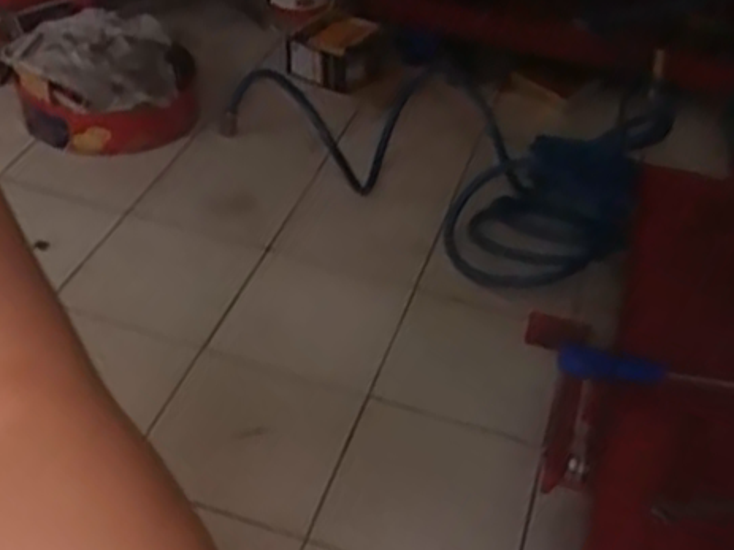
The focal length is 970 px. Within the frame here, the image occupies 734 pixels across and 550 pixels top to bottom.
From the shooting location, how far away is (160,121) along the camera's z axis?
124.9 centimetres

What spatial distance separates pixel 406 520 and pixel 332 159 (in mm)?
477

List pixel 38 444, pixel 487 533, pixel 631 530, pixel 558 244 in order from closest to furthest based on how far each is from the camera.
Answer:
pixel 38 444
pixel 631 530
pixel 487 533
pixel 558 244

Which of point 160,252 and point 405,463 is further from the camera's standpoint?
point 160,252

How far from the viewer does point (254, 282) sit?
3.814 ft

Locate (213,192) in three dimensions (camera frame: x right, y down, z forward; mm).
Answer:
(-211, -113, 1327)

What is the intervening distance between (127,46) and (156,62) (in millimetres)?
66

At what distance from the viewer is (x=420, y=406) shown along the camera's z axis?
1.041 metres

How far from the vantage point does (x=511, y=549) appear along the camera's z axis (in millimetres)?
917

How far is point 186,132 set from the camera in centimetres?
137.2

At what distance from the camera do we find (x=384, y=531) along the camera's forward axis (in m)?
0.964

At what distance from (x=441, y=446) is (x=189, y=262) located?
1.286 ft

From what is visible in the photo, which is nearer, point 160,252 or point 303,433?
point 303,433

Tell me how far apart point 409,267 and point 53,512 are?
959mm

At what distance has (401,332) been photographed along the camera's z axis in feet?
3.735

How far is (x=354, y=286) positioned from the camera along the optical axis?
3.843 feet

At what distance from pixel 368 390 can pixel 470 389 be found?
0.119m

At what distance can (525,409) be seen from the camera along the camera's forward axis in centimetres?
104.5

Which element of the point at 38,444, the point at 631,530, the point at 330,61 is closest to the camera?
the point at 38,444

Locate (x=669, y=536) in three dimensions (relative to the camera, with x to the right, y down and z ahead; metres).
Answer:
(0.231, 0.200, 0.739)

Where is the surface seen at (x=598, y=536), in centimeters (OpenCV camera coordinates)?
(18.1, 20.5, 75.8)

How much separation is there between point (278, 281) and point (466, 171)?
0.947 feet

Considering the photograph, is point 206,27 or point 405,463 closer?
point 405,463
